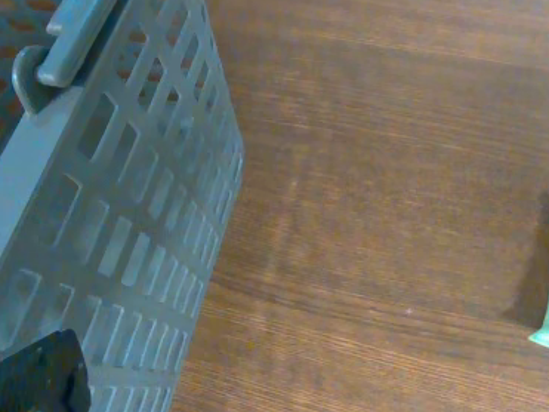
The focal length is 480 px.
Q: how far r the fingers from the grey plastic basket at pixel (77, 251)
Answer in mm. Answer in JSON.
A: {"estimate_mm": 136}
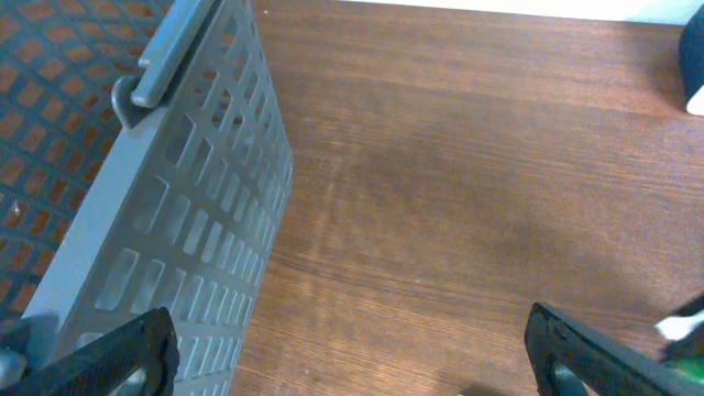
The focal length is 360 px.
Q: how far r the fingers from the grey plastic basket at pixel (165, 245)
Answer in mm. Answer in JSON.
A: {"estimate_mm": 135}
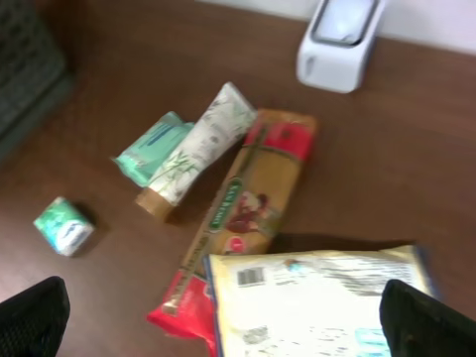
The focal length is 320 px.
Q: how far r the fingers from the white barcode scanner
Answer in mm. Answer in JSON.
A: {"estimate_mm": 439}
